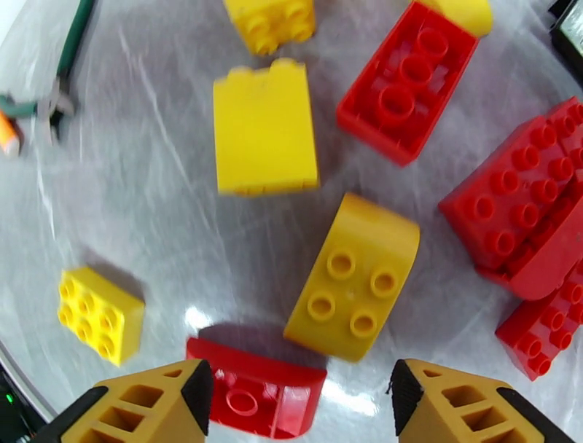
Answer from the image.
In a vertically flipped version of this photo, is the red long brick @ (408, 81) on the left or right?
right
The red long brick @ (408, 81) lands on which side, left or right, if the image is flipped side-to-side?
left
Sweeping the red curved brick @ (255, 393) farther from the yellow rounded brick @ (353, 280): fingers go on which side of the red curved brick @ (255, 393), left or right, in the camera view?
right
